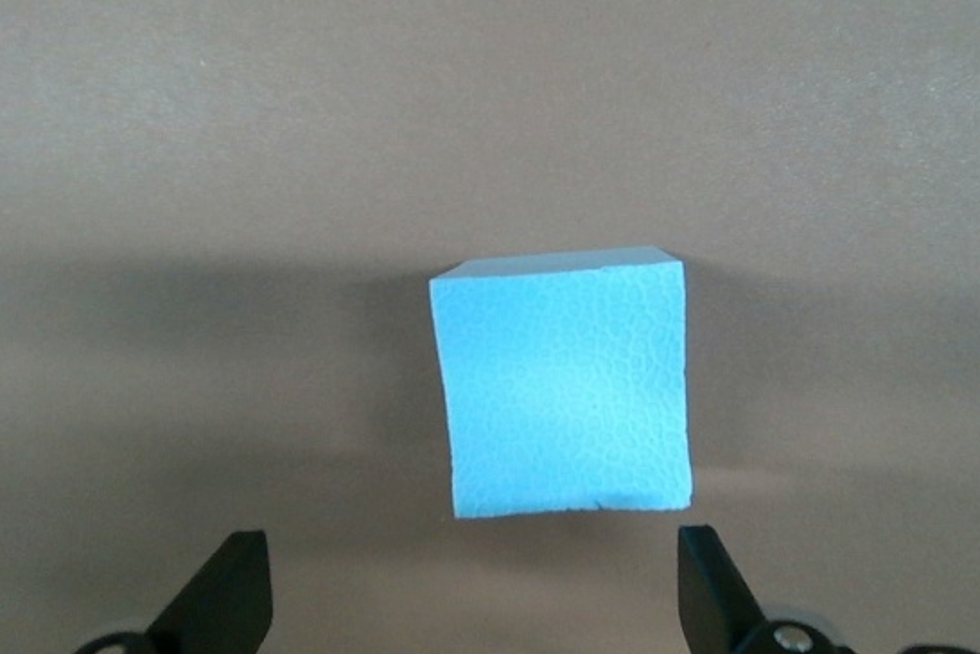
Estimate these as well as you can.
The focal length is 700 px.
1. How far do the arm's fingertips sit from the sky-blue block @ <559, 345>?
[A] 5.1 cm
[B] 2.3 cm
A
